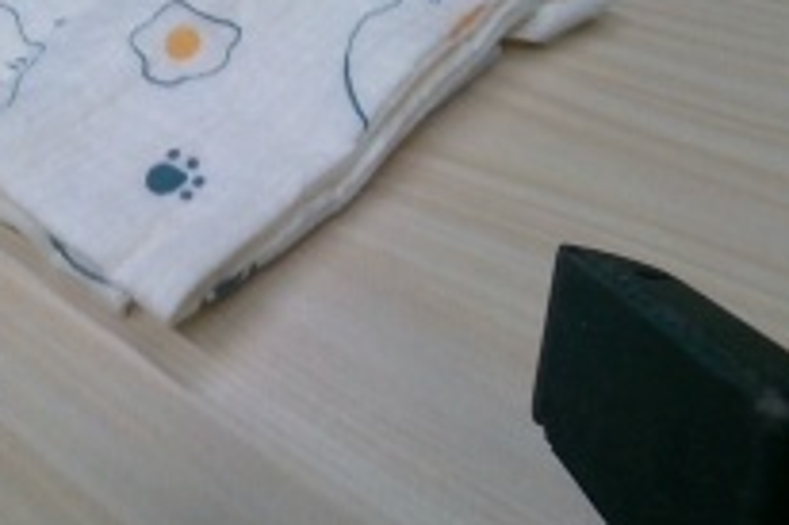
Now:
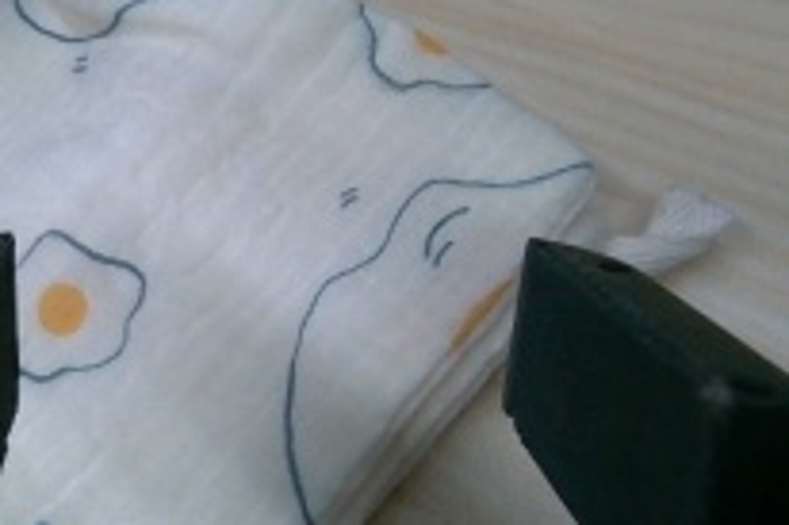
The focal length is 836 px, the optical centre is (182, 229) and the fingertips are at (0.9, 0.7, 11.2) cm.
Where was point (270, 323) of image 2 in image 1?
[327, 40]
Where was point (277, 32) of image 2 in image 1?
out of view
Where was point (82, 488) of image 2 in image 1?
[201, 131]
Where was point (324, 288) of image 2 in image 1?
[364, 20]
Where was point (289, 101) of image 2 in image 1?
out of view
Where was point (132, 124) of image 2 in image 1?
out of view
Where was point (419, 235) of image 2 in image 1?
out of view
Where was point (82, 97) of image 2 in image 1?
out of view
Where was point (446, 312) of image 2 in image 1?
[444, 18]
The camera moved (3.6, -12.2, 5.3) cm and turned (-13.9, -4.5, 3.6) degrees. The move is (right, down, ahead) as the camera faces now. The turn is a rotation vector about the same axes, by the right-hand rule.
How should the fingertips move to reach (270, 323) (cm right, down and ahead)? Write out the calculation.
In image 1: (327, 40)
Lens distortion: small
Without the rotation = (327, 40) rotated by (13.9, 4.5, -3.6) degrees = (393, -208)
Disparity in y = -208 - 323 = -531 px
Pixels from centre = -208 - 229 = -437 px
Depth = (focal length * move down - pixels from centre * move ahead) / disparity = (836 * (-12.2) - (-437) * 5.3) / (-531) = (-10199.2 - (-2316.1)) / (-531) = -7883.1 / (-531) = 14.8 cm
Right of the camera = (x - centre x) * depth / focal length = (270 - 182) * 14.8 / 836 = 1.6 cm
Down from the camera = (y - centre y) * depth / focal length = (323 - 229) * 14.8 / 836 = 1.7 cm
From the fingertips = (right, down, depth) - fingertips = (1.6, 1.7, 14.8) - (0.9, 0.7, 11.2) = (0.7, 1.0, 3.6) cm
Would the fingertips close on that exact spot? no
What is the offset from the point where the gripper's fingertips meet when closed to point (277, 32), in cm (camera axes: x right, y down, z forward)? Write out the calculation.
In image 1: out of view, so can't triangulate
Depth ~ 16.2 cm
Right of the camera = (x - centre x) * depth / focal length = (277 - 182) * 16.2 / 836 = 1.8 cm
Down from the camera = (y - centre y) * depth / focal length = (32 - 229) * 16.2 / 836 = -3.8 cm
From the fingertips = (right, down, depth) - fingertips = (1.8, -3.8, 16.2) - (0.9, 0.7, 11.2) = (0.9, -4.5, 5.0) cm
Would the fingertips close on that exact spot? no
